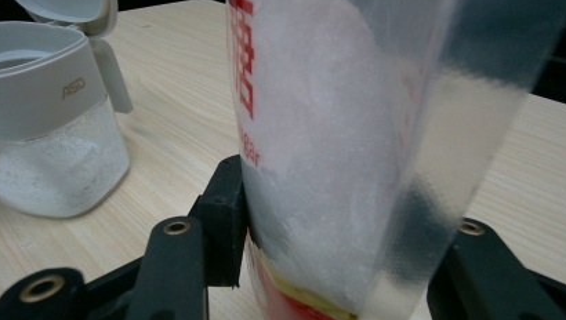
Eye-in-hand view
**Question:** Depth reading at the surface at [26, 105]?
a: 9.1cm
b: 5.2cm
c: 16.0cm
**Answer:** c

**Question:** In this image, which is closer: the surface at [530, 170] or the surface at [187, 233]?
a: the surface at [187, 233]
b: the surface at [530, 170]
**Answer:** a

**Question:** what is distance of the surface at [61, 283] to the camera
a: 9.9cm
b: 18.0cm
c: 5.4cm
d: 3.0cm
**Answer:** c

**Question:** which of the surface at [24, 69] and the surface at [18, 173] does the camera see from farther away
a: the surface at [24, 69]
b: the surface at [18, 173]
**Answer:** b

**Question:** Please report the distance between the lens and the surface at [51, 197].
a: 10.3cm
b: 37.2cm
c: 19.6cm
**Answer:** c

